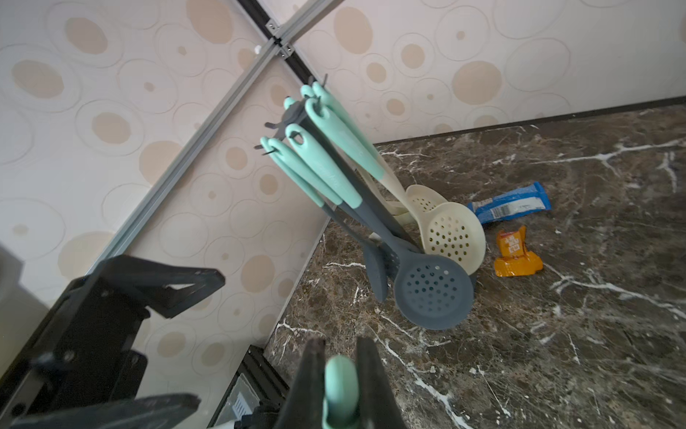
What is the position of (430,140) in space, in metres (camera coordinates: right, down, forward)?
(0.252, -0.200, 0.709)

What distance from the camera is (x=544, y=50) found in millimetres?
459

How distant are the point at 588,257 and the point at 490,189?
19.4 centimetres

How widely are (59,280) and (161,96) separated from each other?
0.40 meters

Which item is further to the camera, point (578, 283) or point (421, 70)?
point (421, 70)

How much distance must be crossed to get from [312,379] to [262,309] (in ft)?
2.49

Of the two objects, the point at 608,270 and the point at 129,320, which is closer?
the point at 129,320

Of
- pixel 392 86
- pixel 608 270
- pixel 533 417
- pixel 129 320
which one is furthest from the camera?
pixel 392 86

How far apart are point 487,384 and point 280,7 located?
33.96 inches

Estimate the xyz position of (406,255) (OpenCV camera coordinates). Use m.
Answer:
(0.086, 0.051, 0.331)

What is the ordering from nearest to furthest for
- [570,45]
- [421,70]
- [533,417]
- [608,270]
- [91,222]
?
[533,417], [608,270], [570,45], [91,222], [421,70]

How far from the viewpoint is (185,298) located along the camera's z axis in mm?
206

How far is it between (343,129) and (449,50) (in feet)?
1.51

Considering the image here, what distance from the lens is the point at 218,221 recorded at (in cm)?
64.8

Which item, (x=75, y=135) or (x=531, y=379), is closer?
(x=531, y=379)

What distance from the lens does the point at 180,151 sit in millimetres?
574

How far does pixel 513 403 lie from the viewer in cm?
33.9

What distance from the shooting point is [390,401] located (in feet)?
0.21

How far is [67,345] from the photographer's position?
0.15m

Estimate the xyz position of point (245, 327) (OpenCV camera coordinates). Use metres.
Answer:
(-0.287, 0.310, 0.724)

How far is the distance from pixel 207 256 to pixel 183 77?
1.338 feet

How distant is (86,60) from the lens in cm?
46.0

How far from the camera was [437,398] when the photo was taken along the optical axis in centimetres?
39.3
